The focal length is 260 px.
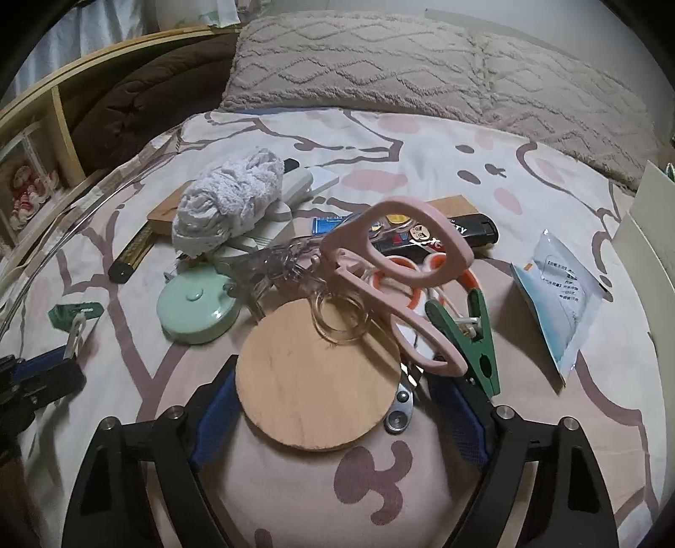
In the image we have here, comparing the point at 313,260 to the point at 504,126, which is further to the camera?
the point at 504,126

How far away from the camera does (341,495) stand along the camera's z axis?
0.074 metres

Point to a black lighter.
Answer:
[464, 230]

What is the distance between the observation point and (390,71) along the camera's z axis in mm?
410

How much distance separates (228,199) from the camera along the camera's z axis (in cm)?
12.4

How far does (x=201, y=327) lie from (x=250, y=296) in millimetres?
30

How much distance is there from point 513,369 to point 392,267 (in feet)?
0.263

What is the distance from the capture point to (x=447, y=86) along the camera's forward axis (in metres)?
0.404

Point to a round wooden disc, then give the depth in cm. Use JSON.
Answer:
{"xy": [312, 388], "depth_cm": 9.0}

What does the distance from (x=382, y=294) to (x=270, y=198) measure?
0.309ft

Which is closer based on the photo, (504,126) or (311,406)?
(311,406)

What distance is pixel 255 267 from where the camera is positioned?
0.128m

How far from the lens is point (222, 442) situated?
8.7 centimetres

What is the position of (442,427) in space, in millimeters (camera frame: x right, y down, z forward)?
(42, 56, 89)

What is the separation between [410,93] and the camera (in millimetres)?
420

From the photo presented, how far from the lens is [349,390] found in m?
0.089

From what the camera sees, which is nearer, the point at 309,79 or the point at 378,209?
the point at 378,209

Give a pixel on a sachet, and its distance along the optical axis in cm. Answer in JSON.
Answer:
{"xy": [557, 295], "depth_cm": 10.5}

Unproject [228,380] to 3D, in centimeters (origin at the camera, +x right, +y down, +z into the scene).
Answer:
(-4.4, 3.6, 9.2)

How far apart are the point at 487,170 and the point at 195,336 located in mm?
303
